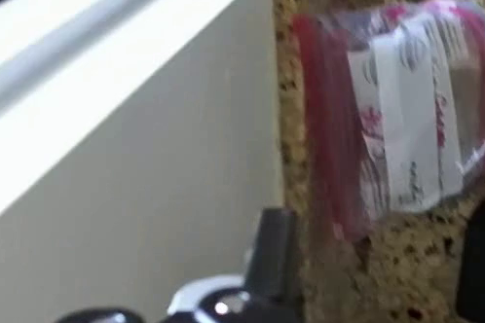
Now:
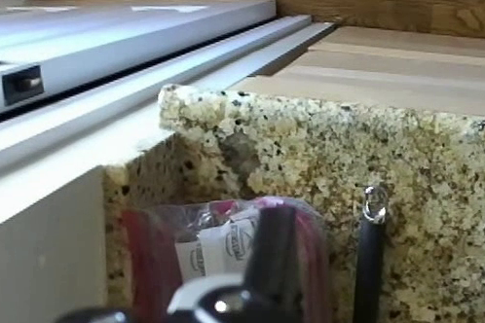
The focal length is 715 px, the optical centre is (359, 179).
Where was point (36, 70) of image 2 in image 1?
out of view
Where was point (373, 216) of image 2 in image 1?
out of view
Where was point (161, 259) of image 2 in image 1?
[333, 69]
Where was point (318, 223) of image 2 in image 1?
out of view
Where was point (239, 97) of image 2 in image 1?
out of view
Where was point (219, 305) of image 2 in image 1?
on the gripper
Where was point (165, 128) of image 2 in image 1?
out of view
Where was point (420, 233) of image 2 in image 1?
out of view
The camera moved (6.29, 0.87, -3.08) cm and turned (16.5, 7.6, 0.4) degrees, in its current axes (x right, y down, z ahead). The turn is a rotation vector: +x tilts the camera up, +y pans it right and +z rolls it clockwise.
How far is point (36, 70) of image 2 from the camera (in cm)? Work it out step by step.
In image 1: out of view, so can't triangulate
Depth ≈ 67.0 cm
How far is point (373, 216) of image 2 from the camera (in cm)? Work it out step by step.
In image 1: out of view, so can't triangulate
Depth ≈ 60.9 cm
